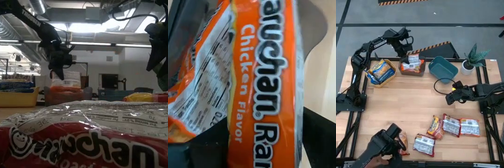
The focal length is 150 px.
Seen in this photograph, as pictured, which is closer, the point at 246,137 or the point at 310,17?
the point at 246,137

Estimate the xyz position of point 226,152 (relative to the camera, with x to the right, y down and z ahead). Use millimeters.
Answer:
(-11, 28, 62)

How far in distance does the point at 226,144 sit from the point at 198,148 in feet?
0.078

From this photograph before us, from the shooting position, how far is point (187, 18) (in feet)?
0.615

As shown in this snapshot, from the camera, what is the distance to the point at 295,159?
0.059 meters

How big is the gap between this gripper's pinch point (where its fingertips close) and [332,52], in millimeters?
241

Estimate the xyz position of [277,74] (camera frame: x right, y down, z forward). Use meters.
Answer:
(0.010, -0.004, 0.062)

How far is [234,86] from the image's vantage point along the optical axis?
0.216 ft

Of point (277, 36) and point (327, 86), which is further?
point (327, 86)

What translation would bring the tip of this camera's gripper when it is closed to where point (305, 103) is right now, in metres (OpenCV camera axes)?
(0.079, 0.014, 0.150)

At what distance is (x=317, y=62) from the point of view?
27.2 cm

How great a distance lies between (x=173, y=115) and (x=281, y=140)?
12.0 cm

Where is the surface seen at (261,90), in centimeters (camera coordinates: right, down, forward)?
(0.4, 0.3, 6.2)

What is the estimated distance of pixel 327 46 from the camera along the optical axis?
0.284 metres

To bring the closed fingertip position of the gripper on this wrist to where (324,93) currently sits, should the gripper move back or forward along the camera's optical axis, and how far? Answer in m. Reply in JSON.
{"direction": "forward", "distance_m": 0.165}

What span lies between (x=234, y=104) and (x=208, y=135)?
0.056 ft

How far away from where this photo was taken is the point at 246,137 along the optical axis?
62mm

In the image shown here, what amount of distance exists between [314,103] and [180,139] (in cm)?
21.7

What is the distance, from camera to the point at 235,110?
0.064 meters

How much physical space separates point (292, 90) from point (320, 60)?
24.6cm

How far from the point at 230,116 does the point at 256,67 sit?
0.024m

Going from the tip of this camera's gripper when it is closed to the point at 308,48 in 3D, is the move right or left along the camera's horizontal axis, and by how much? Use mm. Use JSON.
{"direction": "right", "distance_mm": 87}

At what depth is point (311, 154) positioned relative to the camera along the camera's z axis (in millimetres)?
81

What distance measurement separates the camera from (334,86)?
28.4 cm

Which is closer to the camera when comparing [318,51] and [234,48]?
[234,48]
